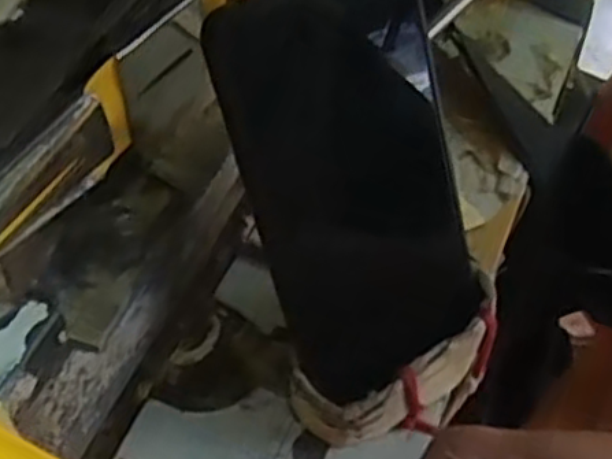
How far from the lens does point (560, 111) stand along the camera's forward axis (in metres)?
0.458

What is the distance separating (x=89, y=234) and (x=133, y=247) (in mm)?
16

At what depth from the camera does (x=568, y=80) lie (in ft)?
1.549

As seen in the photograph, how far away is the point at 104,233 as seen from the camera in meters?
0.315

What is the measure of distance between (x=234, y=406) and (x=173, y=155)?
4.00 inches

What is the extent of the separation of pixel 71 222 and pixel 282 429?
0.374ft

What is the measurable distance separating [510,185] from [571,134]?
5.5 cm

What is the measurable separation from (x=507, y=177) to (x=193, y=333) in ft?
0.572

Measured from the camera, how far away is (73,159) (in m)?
0.272

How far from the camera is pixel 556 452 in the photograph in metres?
0.266

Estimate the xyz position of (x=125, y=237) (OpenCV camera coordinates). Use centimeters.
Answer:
(-6.3, 0.2, 31.6)

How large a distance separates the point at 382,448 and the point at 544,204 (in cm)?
18.3

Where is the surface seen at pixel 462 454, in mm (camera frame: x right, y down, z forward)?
(48, 68, 271)

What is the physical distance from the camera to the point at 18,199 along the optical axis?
0.261 m

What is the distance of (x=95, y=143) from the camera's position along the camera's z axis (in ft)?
0.910

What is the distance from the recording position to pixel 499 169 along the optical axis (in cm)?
43.1

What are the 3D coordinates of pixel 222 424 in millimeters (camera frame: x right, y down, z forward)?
(-32, 75, 351)

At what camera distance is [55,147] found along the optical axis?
0.861ft
